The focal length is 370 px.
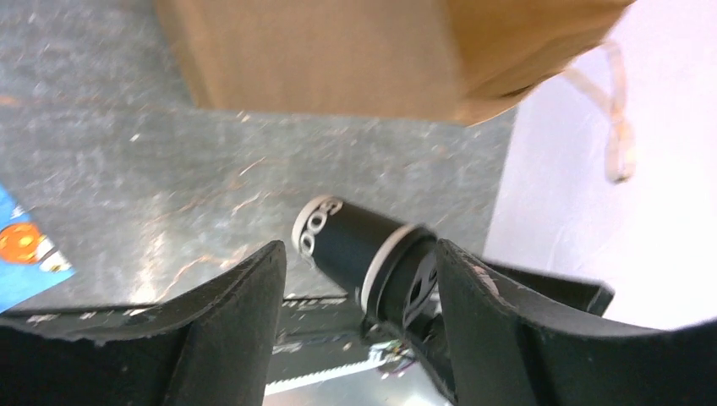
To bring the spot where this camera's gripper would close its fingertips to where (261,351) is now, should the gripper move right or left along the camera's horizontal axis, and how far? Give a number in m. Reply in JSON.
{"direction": "left", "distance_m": 0.030}

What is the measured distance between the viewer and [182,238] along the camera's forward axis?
380mm

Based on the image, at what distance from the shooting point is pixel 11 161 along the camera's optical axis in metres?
0.281

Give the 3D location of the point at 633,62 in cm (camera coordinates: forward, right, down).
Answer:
(72.6, 54.1, -28.5)

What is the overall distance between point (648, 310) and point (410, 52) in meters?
0.756

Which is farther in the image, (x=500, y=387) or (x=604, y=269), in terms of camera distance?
(x=604, y=269)

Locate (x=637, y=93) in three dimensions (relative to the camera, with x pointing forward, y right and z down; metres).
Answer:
(0.715, 0.540, -0.218)

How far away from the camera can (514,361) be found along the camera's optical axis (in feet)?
0.239

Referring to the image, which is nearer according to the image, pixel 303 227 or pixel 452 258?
pixel 452 258

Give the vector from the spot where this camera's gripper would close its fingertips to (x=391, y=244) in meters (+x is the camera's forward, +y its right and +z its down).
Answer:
(0.123, 0.022, 0.011)

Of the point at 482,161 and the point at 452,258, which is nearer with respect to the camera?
the point at 452,258

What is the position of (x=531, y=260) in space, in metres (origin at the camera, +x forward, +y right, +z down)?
(0.813, 0.373, 0.127)

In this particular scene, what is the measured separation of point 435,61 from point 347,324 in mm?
496

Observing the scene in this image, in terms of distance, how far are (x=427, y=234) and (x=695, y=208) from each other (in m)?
0.636

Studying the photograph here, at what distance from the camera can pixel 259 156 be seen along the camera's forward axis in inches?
16.60

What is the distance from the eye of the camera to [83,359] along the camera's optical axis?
0.147 feet

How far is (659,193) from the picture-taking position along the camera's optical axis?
67.0 centimetres

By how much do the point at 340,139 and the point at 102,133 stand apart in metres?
0.269

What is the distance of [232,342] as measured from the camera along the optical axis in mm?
90

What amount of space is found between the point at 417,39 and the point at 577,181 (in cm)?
75.6

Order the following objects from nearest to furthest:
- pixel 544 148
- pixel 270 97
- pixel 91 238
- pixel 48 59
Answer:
1. pixel 270 97
2. pixel 48 59
3. pixel 91 238
4. pixel 544 148

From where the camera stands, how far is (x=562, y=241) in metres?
0.772

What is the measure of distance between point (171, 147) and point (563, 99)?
79.8cm

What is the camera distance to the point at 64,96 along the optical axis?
11.63 inches

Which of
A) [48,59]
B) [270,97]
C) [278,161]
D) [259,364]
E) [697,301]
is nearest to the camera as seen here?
[259,364]

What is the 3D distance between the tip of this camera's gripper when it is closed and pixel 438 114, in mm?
68

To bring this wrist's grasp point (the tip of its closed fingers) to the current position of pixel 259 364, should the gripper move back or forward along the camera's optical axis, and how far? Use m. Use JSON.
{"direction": "back", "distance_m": 0.036}
